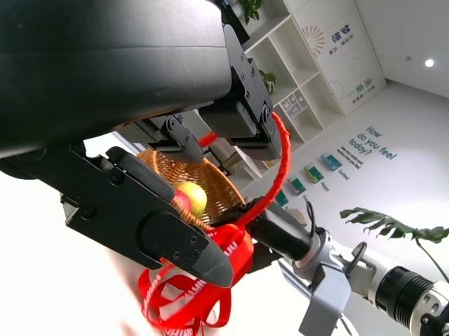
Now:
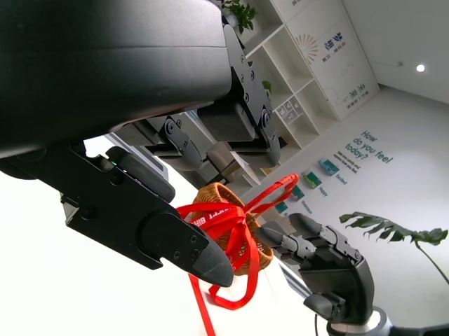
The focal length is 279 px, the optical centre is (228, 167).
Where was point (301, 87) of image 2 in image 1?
[306, 80]
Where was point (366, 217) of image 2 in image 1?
[367, 213]
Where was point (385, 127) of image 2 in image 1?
[390, 123]
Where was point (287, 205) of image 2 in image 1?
[288, 199]
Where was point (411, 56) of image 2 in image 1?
[420, 50]
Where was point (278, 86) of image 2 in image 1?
[283, 78]
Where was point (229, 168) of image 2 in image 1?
[230, 160]
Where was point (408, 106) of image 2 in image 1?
[415, 102]
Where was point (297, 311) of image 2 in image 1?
[290, 304]
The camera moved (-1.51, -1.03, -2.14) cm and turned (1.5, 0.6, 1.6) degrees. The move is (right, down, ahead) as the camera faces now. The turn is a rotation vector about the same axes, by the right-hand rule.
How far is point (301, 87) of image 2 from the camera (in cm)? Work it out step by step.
In image 1: (306, 80)
Lens distortion: small
Corrected for the turn = (306, 80) rotated by (-1.5, -0.6, -1.6) degrees = (300, 86)
Disparity in x = 300 - 301 = -1 px, too small to triangulate
Depth by eye ≈ 384.0 cm
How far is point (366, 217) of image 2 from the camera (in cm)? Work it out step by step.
In image 1: (367, 213)
Lens distortion: small
Corrected for the turn = (367, 213) rotated by (-1.5, -0.6, -1.6) degrees = (365, 216)
Disparity in x = 365 - 366 = -1 px, too small to triangulate
Depth by eye ≈ 186.3 cm
